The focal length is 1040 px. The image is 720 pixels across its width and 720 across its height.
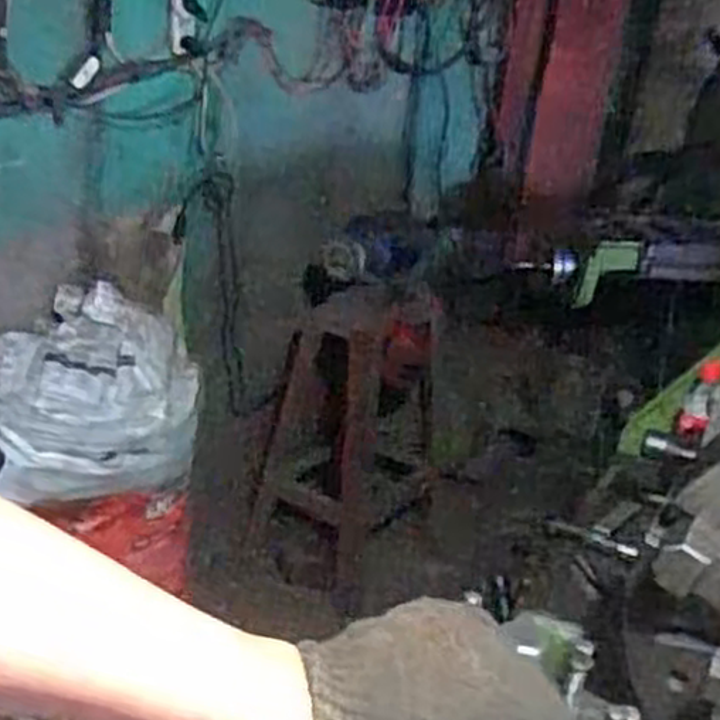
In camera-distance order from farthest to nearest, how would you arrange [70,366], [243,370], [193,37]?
1. [243,370]
2. [193,37]
3. [70,366]

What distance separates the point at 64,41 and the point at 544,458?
168.0 cm

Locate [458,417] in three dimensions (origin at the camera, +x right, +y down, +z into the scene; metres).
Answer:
(0.256, 0.153, 2.782)

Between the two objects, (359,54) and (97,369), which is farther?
(359,54)

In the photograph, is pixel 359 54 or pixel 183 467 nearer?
pixel 183 467

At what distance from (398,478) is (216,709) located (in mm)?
2250

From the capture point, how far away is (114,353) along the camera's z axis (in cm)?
176.6

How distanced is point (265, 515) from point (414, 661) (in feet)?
7.12

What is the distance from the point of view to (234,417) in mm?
2556

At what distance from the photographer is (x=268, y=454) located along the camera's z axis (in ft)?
8.53

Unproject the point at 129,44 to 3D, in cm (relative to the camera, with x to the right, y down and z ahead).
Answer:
(-41.0, -55.9, 183.0)

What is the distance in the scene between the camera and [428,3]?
2740 millimetres

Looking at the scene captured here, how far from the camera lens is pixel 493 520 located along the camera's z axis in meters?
2.71

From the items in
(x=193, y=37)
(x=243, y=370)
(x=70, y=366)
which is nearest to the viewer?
(x=70, y=366)

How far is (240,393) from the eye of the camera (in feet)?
8.38

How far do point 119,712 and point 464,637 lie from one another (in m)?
0.16

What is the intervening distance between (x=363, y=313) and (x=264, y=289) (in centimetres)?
25.0

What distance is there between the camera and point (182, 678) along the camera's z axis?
450 mm

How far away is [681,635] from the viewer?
2.902ft

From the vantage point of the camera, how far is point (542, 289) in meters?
2.83

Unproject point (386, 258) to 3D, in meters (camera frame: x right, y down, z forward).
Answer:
(0.061, -0.248, 2.580)
